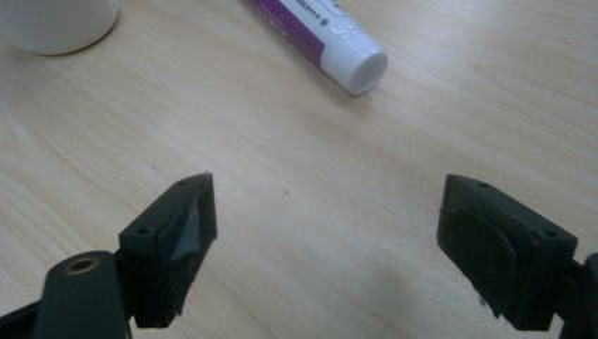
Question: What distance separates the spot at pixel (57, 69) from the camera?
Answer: 0.19 meters.

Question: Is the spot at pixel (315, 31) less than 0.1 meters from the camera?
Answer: No.

